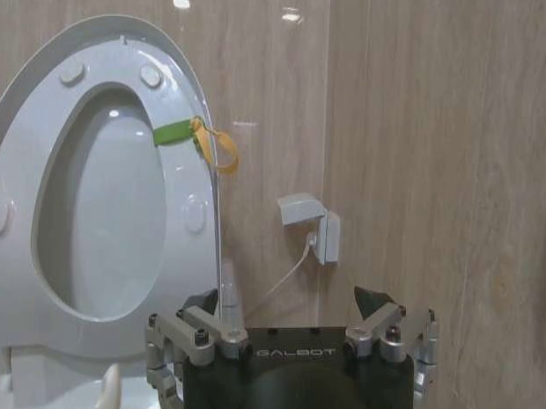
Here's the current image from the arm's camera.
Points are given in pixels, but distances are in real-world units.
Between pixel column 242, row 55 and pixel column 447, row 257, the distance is 0.696 metres.
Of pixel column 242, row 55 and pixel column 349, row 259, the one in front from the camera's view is pixel column 349, row 259.
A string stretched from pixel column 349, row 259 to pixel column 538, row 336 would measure 0.443 metres.
